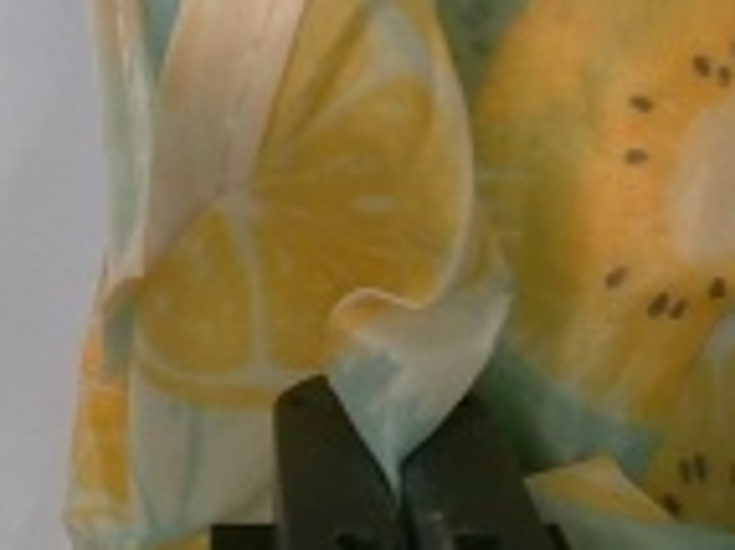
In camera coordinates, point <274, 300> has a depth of 11 cm.
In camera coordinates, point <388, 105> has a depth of 10 cm.
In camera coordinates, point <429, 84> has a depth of 10 cm.
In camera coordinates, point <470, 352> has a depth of 10 cm.
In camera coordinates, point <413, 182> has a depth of 10 cm.
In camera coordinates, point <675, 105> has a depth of 10 cm.
